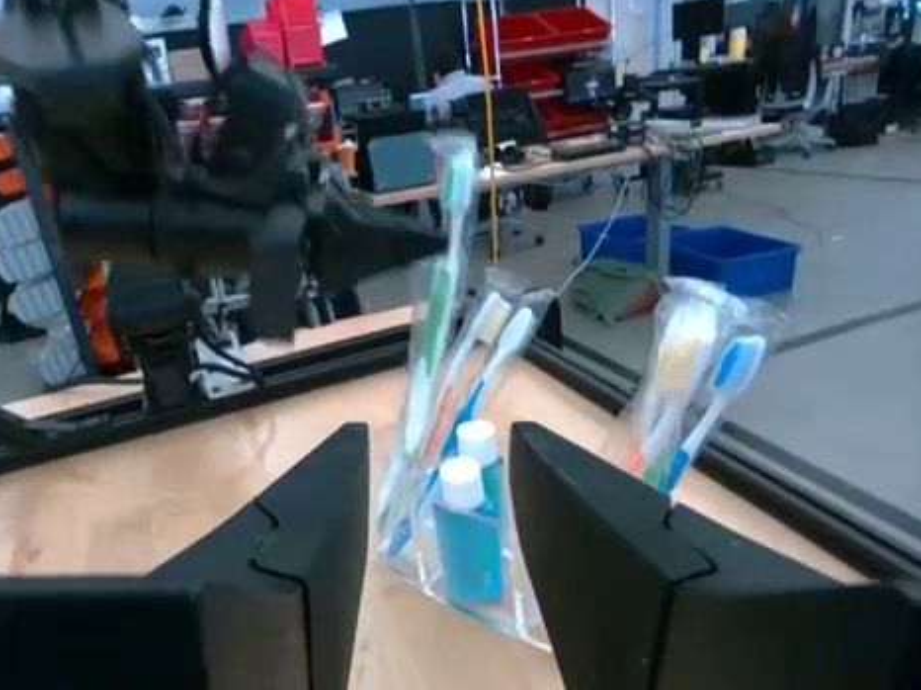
Estimate the distance from the fingertips to the toothbrush at pixel [744, 352]. Straight-line range from the fingertips to the toothbrush at pixel [744, 352]: 9.5 in.
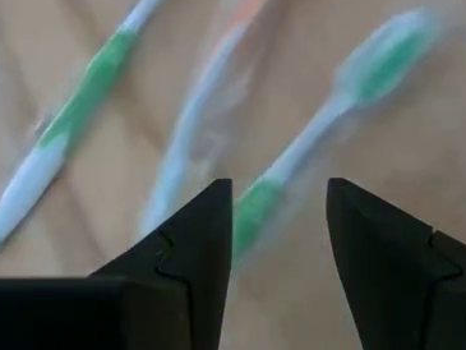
Estimate the distance from the fingertips to the green-headed toothbrush at pixel [378, 65]. Straight-line range from the fingertips to the green-headed toothbrush at pixel [378, 65]: 2.1 in.
